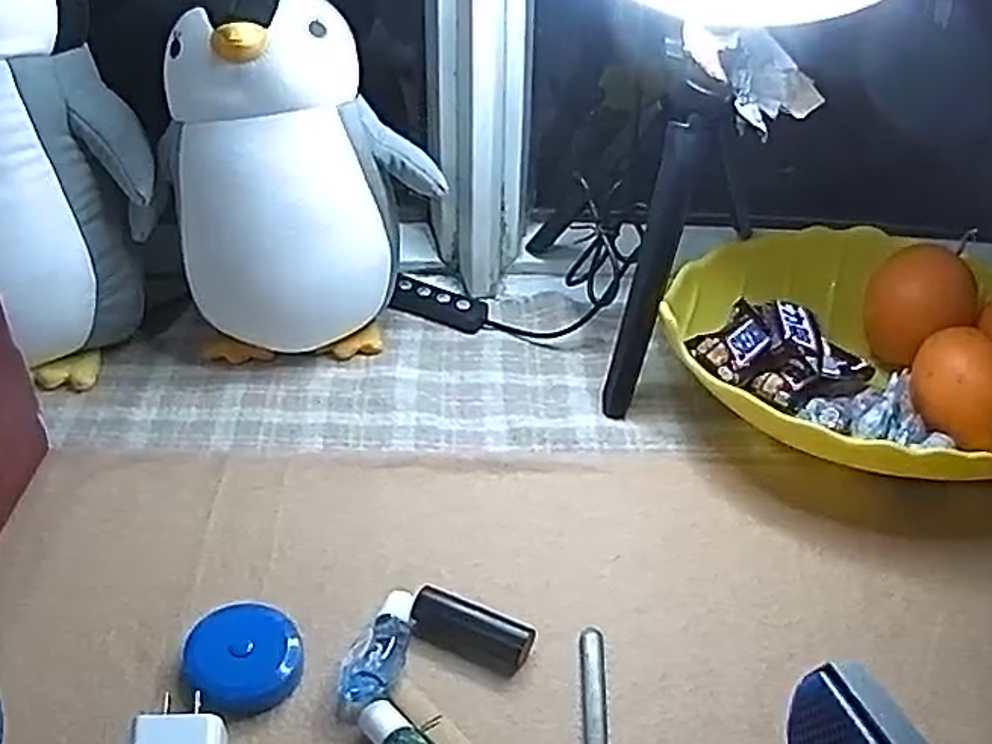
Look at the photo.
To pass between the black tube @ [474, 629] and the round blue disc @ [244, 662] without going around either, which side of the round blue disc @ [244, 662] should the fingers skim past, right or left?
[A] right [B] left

[A]

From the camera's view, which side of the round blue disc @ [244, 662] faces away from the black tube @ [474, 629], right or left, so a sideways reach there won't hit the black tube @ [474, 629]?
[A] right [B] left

[B]

